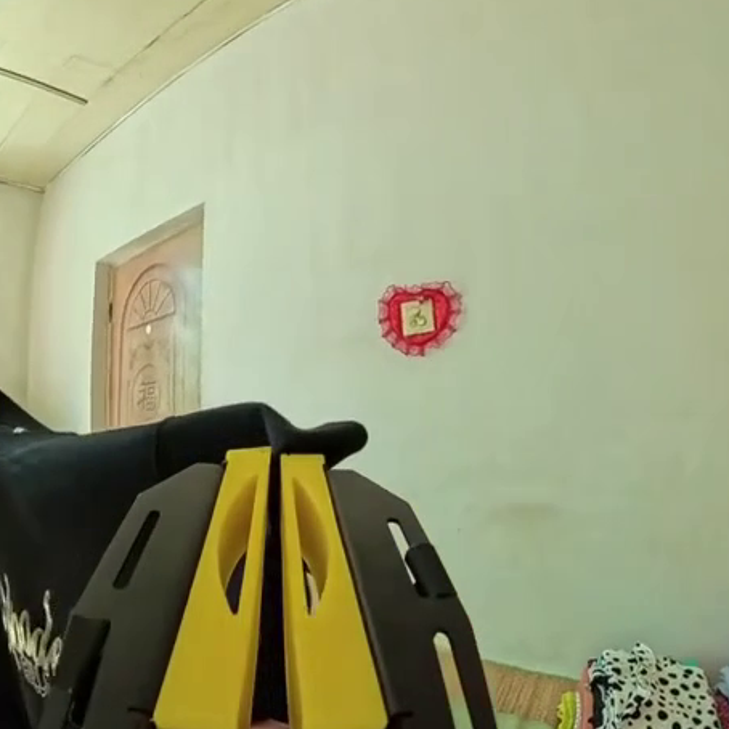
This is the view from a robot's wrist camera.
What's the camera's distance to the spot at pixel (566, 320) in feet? around 4.0 feet
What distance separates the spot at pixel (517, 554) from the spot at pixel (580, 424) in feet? around 1.3 feet
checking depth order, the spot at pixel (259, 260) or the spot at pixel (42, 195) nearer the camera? the spot at pixel (259, 260)
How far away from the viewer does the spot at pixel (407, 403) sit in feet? around 4.6 feet
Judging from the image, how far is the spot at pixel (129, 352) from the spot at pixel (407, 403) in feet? around 5.2 feet
